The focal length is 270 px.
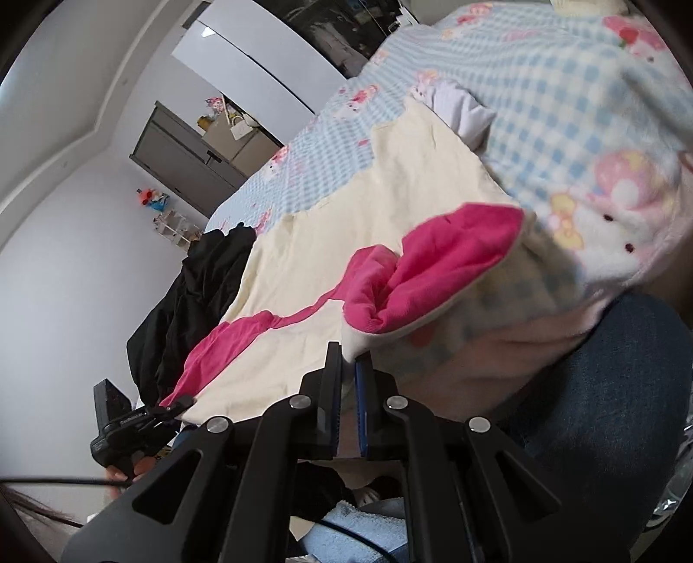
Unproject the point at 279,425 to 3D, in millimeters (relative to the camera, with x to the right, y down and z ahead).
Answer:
(-19, 40, 68)

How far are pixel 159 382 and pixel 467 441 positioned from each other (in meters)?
0.724

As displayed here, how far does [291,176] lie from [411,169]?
533 millimetres

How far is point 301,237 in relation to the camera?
519 millimetres

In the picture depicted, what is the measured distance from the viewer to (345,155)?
639mm

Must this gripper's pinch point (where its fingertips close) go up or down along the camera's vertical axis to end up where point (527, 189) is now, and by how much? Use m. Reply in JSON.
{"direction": "up", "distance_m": 0.135}

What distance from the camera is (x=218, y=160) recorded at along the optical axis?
257.5cm

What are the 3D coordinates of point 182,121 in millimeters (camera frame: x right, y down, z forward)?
(-1809, -1840, 2160)

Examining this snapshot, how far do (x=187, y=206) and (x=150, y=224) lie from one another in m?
0.627

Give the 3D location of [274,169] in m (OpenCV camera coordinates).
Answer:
(-0.346, -0.575, 1.199)

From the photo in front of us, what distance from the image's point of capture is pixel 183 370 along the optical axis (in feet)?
1.796

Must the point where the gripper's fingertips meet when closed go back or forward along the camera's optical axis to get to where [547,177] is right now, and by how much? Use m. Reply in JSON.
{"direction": "forward", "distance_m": 0.061}

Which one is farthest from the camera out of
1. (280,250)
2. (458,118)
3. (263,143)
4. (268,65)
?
(263,143)

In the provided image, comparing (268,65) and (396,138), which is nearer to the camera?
(396,138)

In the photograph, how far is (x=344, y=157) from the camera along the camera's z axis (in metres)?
0.637

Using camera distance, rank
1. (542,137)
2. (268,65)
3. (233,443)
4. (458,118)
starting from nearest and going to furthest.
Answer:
1. (233,443)
2. (542,137)
3. (458,118)
4. (268,65)

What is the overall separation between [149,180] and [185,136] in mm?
860

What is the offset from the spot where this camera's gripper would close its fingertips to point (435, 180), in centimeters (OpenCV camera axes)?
(10.5, -15.9, 15.1)

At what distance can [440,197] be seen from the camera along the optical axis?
262 millimetres

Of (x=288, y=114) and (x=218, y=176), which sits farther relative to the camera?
(x=218, y=176)

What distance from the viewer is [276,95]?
5.654ft

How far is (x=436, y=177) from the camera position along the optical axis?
0.281 m

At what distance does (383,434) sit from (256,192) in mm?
1384

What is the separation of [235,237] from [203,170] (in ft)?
8.423

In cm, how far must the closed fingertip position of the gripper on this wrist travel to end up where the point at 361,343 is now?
2.6

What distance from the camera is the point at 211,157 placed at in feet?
8.311
